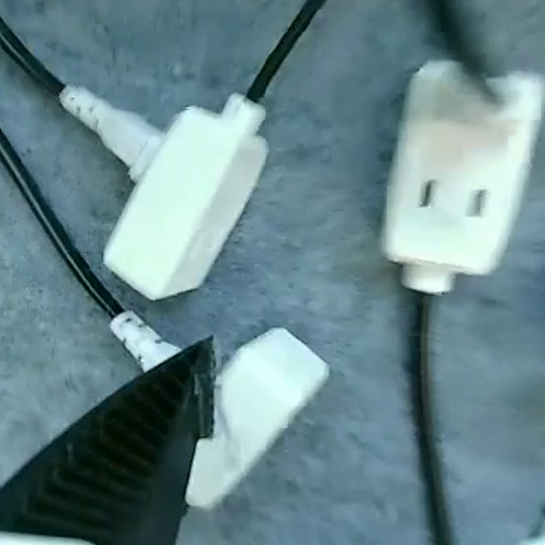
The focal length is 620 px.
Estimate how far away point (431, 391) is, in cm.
17.8
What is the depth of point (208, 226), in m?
0.162
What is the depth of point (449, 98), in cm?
14.3
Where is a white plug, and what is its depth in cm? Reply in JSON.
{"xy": [465, 149], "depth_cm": 14.6}
